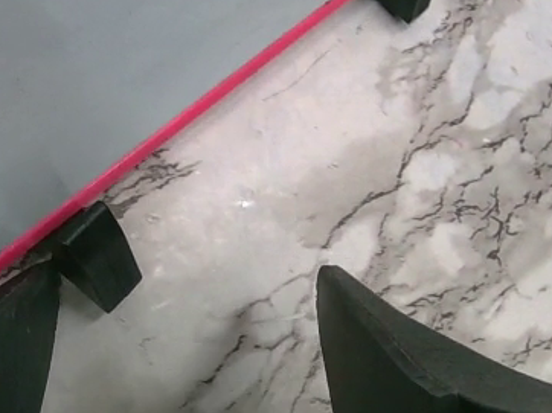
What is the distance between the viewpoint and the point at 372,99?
0.202 meters

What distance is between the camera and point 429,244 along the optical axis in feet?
0.648

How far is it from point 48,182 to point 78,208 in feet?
0.034

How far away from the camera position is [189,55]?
0.175 meters

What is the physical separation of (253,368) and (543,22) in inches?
7.05

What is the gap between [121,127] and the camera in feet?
0.535

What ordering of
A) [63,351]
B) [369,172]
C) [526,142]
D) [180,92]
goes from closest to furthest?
1. [63,351]
2. [180,92]
3. [369,172]
4. [526,142]

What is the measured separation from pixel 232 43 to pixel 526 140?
0.115m

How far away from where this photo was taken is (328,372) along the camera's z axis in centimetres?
13.8

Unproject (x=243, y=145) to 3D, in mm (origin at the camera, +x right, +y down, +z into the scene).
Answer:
(-10, -18, 180)

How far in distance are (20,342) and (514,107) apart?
18.8cm

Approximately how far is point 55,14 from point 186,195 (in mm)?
62

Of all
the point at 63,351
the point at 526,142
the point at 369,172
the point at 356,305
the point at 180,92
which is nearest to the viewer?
the point at 356,305

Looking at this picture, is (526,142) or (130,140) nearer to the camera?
(130,140)

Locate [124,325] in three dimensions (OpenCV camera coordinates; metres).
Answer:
(-0.040, 0.031, 0.153)

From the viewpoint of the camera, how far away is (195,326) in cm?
16.1

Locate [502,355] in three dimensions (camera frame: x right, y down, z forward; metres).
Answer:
(0.072, 0.048, 0.198)

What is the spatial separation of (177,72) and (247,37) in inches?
1.05

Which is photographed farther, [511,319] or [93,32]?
[511,319]

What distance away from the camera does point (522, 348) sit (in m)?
0.202

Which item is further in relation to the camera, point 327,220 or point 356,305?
point 327,220

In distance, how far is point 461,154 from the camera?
0.693 ft

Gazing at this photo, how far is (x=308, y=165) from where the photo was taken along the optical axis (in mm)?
187
